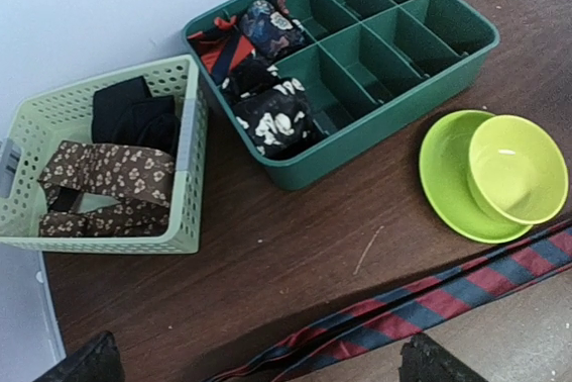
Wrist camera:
### If the goal is to get the lime-green bowl near column 519, row 185 farther from the photo's vertical midline, should I tap its left or right side?
(A) right
(B) left
B

### If the dark green divided tray near column 427, row 49 were pushed to the left in the image, would it end up nearer the photo's centre?
(A) no
(B) yes
B

